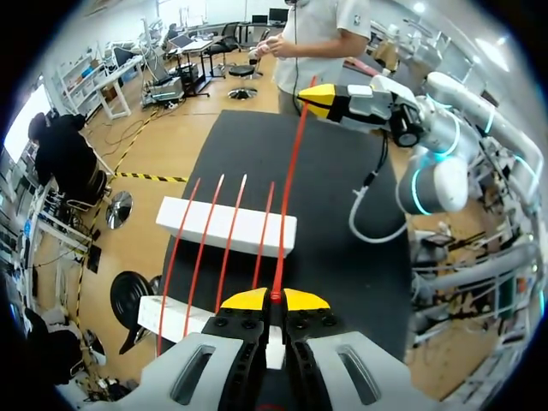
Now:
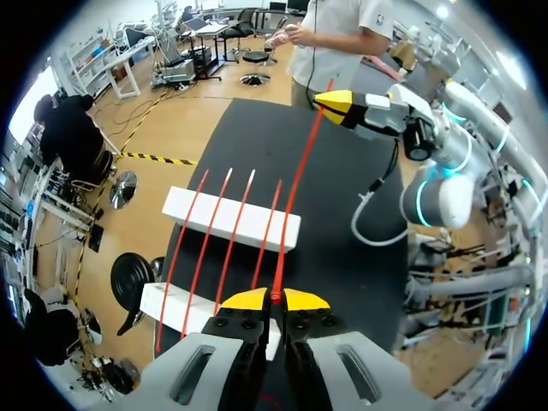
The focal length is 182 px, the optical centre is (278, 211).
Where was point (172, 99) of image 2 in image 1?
[162, 118]
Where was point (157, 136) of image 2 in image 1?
[149, 155]
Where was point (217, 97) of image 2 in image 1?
[206, 113]
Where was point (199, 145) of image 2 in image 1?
[191, 161]
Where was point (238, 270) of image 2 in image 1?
[236, 278]
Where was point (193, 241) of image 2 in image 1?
[188, 253]
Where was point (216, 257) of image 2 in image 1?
[212, 267]
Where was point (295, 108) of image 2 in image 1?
[283, 115]
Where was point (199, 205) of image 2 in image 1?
[192, 214]
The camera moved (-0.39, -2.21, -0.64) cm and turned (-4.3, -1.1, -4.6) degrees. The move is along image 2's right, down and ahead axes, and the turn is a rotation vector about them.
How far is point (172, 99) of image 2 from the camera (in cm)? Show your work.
Same point in image 1: (162, 118)
Lens distortion: too large to triangulate
Depth ≈ 162.4 cm
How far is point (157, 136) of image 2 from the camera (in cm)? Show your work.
Same point in image 1: (149, 155)
Lens distortion: too large to triangulate
Depth ≈ 141.6 cm
